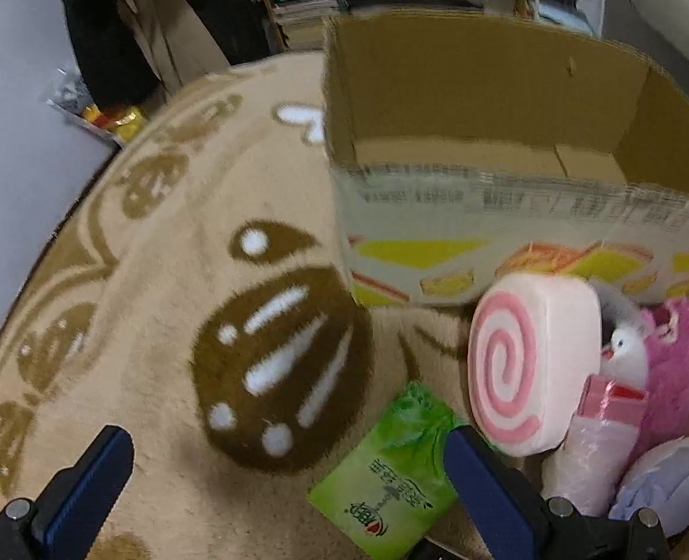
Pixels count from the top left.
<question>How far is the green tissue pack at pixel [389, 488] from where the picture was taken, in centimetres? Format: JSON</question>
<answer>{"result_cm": 13.6}</answer>
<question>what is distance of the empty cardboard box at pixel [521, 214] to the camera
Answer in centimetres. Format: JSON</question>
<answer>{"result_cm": 12.7}</answer>
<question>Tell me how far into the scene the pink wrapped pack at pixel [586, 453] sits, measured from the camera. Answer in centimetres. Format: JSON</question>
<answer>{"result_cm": 12.1}</answer>
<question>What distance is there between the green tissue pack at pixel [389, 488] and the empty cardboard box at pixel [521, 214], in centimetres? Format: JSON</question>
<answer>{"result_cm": 12.2}</answer>
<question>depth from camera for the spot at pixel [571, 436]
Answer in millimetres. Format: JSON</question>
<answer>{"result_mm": 128}</answer>
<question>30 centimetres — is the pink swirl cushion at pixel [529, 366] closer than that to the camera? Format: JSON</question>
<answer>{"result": true}</answer>
